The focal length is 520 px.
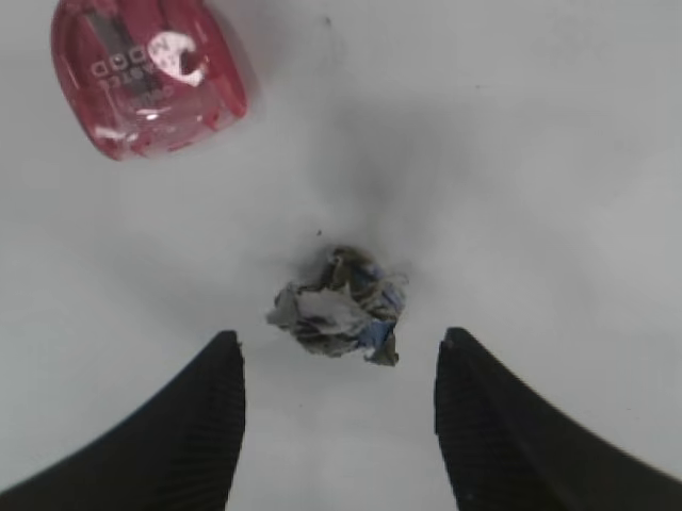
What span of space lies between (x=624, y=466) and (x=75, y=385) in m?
0.159

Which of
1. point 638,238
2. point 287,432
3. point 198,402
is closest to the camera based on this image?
point 198,402

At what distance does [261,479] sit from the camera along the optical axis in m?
0.188

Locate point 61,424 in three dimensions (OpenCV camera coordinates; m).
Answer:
(-0.093, 0.062, 0.174)

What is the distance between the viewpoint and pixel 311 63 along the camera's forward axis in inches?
5.29

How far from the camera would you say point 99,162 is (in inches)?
5.56

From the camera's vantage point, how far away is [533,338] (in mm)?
170

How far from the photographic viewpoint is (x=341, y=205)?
14.9 centimetres

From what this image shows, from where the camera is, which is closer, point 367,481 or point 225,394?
point 225,394

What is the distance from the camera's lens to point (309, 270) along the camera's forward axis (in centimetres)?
15.7

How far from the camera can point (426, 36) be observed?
133 millimetres

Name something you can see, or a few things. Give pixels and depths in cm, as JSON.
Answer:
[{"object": "ball", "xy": [339, 311], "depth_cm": 12.5}, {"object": "red pencil sharpener", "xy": [150, 75], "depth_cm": 11.7}]

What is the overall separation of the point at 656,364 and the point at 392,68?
0.436 ft

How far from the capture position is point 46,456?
0.587 ft

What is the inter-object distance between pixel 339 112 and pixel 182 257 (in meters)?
0.062

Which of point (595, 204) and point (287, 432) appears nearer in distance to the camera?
point (595, 204)

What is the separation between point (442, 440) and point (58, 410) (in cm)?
12.8

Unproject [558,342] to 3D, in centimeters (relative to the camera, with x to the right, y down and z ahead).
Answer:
(7.0, 3.5, 17.1)
